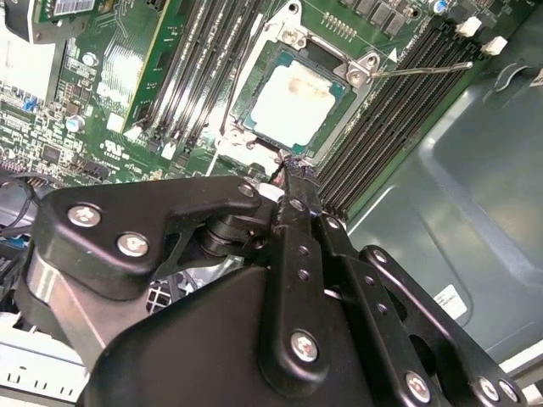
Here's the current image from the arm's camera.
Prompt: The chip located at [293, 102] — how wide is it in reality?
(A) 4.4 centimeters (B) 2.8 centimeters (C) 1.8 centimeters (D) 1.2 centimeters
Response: A

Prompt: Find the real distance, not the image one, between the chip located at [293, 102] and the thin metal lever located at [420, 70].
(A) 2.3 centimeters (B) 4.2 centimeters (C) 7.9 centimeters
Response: C

